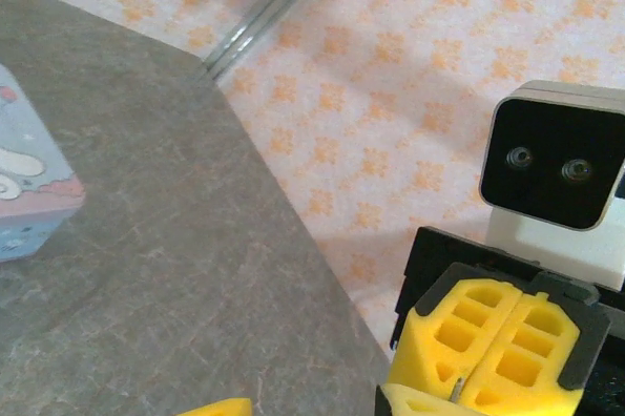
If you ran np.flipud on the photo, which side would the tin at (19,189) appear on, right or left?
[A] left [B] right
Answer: A
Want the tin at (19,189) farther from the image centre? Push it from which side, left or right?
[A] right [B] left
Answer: A
